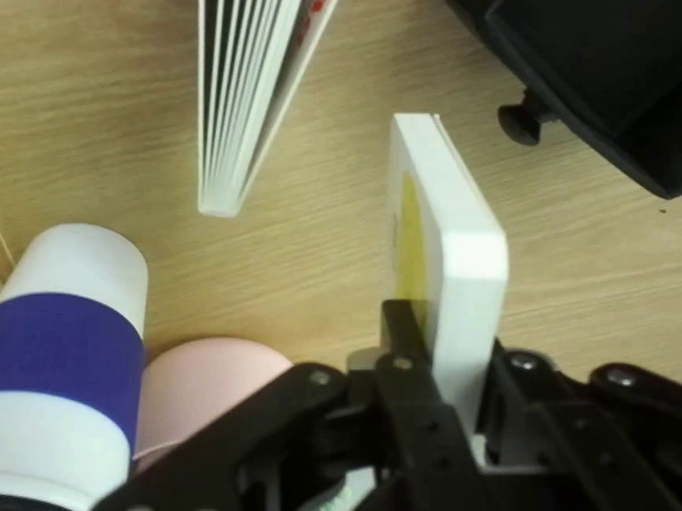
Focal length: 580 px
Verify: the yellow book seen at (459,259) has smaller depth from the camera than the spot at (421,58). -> Yes.
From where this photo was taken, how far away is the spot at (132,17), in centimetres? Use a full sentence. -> The spot at (132,17) sits 24.4 centimetres from the camera.
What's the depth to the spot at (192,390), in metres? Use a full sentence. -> From the lens, the spot at (192,390) is about 0.326 metres away.
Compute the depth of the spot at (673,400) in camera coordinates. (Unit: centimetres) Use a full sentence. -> From the viewpoint of this photo, the spot at (673,400) is 11.3 centimetres away.
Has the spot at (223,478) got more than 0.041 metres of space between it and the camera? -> Yes.
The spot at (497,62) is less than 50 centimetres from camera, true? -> Yes.
